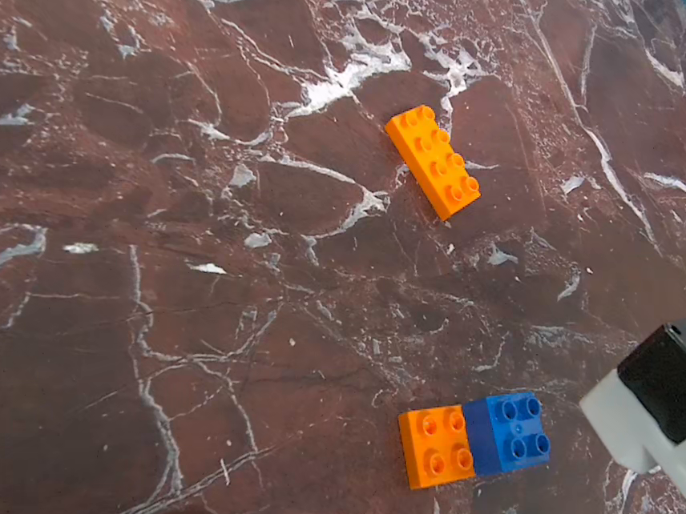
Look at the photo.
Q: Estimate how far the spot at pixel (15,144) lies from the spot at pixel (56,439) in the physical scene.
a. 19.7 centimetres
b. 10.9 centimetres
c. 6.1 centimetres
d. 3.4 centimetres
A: b. 10.9 centimetres
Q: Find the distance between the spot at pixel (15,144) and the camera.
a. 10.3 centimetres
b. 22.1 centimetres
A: b. 22.1 centimetres
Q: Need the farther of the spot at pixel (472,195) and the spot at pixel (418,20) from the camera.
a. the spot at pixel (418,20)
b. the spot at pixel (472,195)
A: a. the spot at pixel (418,20)
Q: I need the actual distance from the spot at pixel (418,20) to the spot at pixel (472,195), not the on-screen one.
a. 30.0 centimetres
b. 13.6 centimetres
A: b. 13.6 centimetres
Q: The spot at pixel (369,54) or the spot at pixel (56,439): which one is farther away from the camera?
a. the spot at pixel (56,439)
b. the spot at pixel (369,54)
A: b. the spot at pixel (369,54)
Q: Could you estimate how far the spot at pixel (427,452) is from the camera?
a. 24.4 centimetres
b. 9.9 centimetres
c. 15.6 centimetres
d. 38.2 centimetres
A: a. 24.4 centimetres
